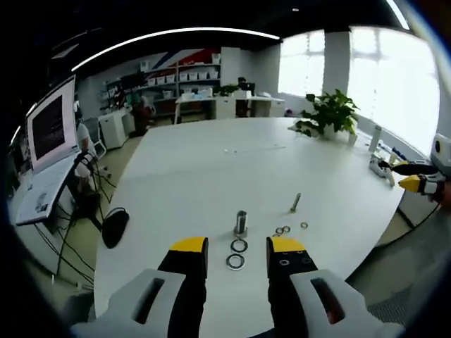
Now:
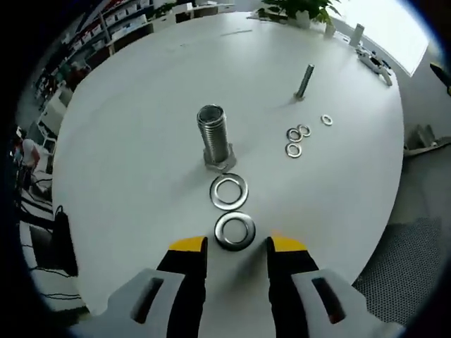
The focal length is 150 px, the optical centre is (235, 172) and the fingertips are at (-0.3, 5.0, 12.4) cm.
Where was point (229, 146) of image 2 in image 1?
[245, 228]
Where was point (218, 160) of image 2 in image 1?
[239, 232]
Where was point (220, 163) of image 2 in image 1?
[240, 234]
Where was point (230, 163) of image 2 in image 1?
[244, 235]
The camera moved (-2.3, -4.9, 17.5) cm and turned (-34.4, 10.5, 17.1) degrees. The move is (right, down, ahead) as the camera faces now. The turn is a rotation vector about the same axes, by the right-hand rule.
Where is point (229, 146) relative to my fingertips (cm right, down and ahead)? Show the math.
In image 1: (245, 228)
Lens distortion: too large to triangulate
Depth by eye ≈ 14.2 cm
Right of the camera = (x − centre x) × depth ÷ focal length = (229 − 235) × 14.2 ÷ 150 = -0.6 cm
Down from the camera = (y − centre y) × depth ÷ focal length = (146 − 172) × 14.2 ÷ 150 = -2.5 cm
Offset = (right, down, depth) − fingertips = (-0.6, -2.5, 14.2) − (-0.3, 5.0, 12.4) = (-0.3, -7.5, 1.8) cm
Is that point where the fingertips would close? no
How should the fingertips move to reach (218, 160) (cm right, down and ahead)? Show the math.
In image 1: (239, 232)
Lens distortion: too large to triangulate
Depth by eye ≈ 13.4 cm
Right of the camera = (x − centre x) × depth ÷ focal length = (218 − 235) × 13.4 ÷ 150 = -1.5 cm
Down from the camera = (y − centre y) × depth ÷ focal length = (160 − 172) × 13.4 ÷ 150 = -1.1 cm
Offset = (right, down, depth) − fingertips = (-1.5, -1.1, 13.4) − (-0.3, 5.0, 12.4) = (-1.2, -6.1, 1.0) cm
Is that point where the fingertips would close? no
